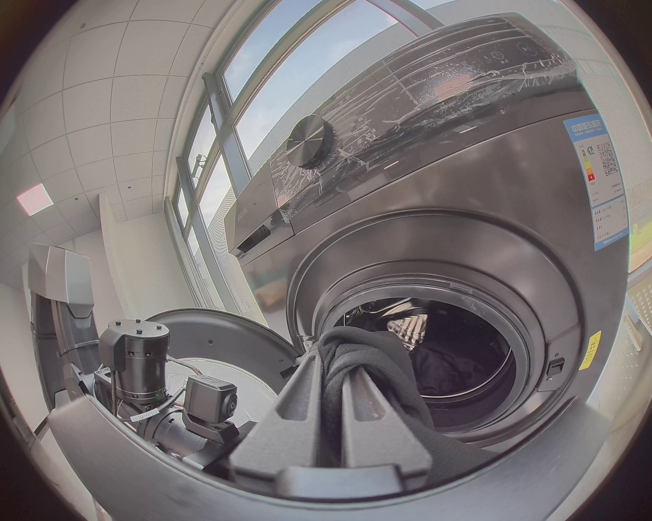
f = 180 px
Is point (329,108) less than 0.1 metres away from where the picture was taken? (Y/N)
N
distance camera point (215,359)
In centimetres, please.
Roughly 25.1 centimetres.
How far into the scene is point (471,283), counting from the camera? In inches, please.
Its depth is about 5.4 inches.
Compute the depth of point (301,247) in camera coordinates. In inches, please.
It's 9.3 inches away.
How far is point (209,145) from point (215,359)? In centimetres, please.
About 221.3 centimetres apart.
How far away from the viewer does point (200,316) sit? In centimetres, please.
Close to 25.8 centimetres.
